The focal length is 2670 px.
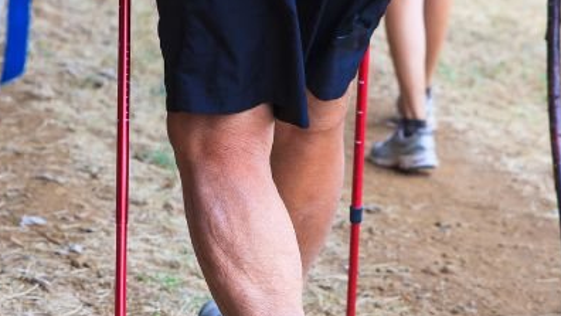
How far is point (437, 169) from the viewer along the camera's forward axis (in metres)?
10.8

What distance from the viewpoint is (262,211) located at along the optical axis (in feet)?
15.8

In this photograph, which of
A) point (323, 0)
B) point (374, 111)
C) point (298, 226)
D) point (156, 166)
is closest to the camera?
point (323, 0)

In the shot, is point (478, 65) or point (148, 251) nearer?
point (148, 251)

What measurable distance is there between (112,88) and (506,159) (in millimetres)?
1710

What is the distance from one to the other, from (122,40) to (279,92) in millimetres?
375

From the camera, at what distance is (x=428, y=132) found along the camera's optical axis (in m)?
10.6

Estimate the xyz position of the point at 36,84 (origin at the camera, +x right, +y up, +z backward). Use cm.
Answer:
(-98, 30, -1073)

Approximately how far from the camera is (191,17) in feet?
15.0

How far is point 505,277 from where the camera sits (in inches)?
349

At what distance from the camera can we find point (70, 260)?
755cm

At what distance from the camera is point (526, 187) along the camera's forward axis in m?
10.7

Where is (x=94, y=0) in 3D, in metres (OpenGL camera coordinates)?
(-0.96, 0.81, -13.69)

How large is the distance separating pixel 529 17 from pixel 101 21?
15.9 feet

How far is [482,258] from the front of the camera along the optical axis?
9137 mm

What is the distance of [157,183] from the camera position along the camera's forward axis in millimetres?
9171

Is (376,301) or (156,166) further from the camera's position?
(156,166)

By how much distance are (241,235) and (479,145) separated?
6922mm

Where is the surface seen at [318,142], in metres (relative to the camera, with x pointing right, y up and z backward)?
(0.08, 0.03, -5.44)

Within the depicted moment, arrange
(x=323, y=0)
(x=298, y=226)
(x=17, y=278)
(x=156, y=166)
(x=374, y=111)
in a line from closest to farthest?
(x=323, y=0) < (x=298, y=226) < (x=17, y=278) < (x=156, y=166) < (x=374, y=111)

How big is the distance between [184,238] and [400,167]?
8.22 feet

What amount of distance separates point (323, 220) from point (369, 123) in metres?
6.12

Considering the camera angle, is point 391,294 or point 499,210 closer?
point 391,294
